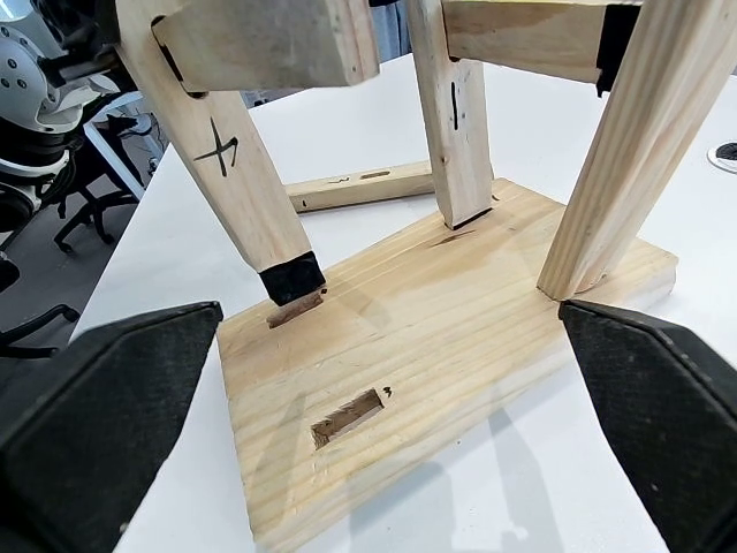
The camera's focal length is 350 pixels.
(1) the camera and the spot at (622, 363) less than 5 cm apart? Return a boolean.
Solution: false
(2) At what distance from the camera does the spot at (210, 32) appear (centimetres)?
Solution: 12 cm
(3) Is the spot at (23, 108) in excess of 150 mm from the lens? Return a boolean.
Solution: true
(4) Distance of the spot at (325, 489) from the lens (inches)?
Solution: 6 in
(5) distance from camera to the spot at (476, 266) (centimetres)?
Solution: 22 cm
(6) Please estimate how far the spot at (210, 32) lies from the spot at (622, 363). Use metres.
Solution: 0.16 m
